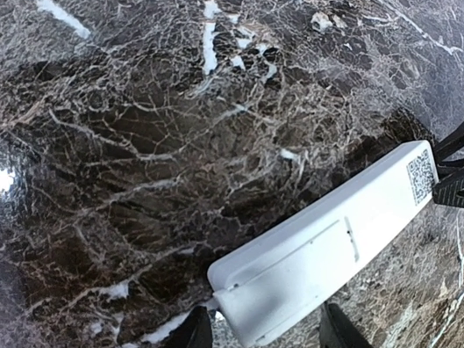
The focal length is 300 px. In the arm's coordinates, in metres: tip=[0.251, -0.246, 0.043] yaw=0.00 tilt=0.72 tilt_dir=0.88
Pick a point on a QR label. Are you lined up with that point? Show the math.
QR label: pixel (421, 174)
Going straight down, the gripper lands at: (255, 310)
Offset right in the image ~ 0.108 m
Offset up in the image ~ 0.051 m
Image right, in the arm's axes = (cos(yaw), sin(yaw)) = (cos(0.00), sin(0.00)) = (1.000, 0.000)
Image up, in the arm's axes = (-sin(yaw), cos(yaw)) = (0.000, 1.000)
Move = offset right * image right + offset up * image up = 0.108 * (1.000, 0.000) + 0.051 * (0.000, 1.000) = (0.108, 0.051) m
Target = tip + move = (0.251, -0.246) + (0.108, 0.051) = (0.359, -0.195) m
Distance to move = sqrt(0.108**2 + 0.051**2) = 0.119 m
Lined up (within 0.02 m)? 0.119 >= 0.02, so no
